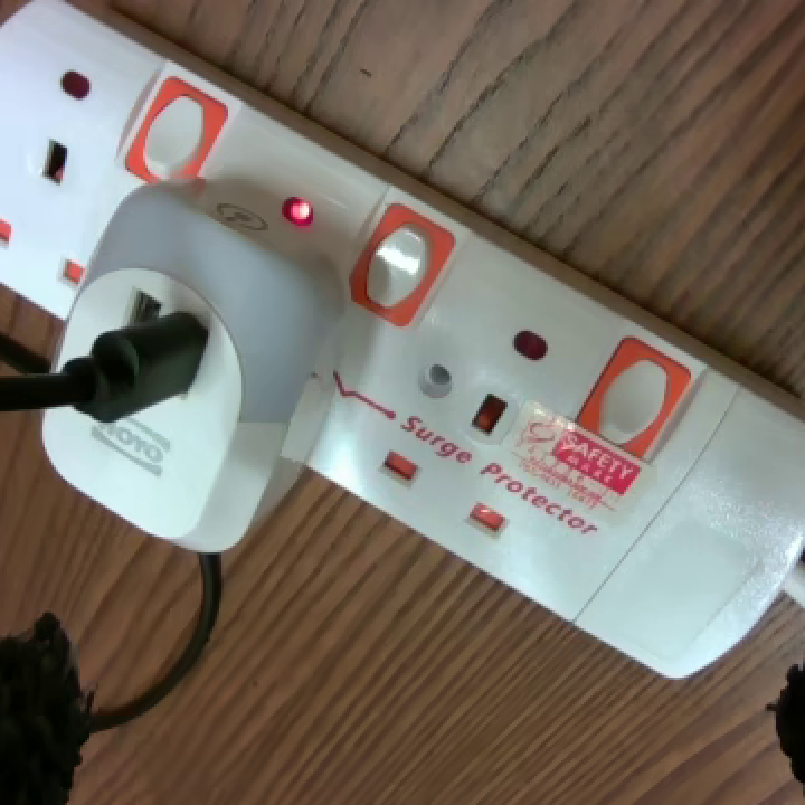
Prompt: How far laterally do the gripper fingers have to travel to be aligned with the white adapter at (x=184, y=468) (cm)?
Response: left 4.8 centimetres

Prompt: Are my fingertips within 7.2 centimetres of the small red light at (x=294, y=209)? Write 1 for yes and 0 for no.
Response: 0

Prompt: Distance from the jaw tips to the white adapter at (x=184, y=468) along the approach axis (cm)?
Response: 4.2 centimetres

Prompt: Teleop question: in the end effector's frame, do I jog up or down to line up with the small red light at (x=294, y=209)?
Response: up

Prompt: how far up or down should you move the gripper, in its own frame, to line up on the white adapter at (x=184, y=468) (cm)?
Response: up 0.5 centimetres

